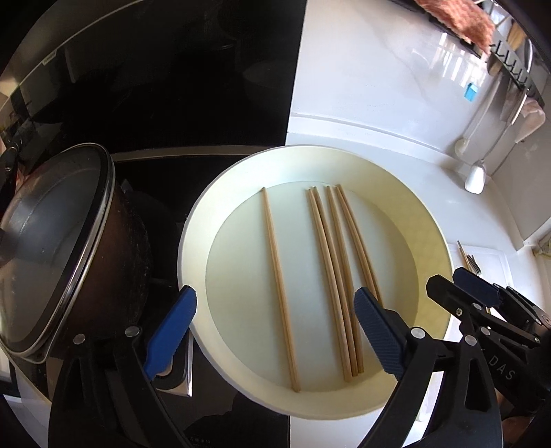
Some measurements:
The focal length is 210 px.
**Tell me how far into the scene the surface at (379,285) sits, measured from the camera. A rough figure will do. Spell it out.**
two hundred seventeen millimetres

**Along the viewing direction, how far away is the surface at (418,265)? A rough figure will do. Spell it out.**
two hundred thirty millimetres

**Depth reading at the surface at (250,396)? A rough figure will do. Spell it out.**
one hundred eight millimetres

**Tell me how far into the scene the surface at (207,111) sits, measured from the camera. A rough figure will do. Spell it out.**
two hundred seventy-seven millimetres

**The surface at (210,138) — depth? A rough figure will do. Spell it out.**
three hundred twenty-three millimetres

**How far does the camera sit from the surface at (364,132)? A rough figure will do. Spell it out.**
three hundred eighty millimetres

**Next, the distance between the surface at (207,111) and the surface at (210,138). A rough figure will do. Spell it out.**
fifty-four millimetres

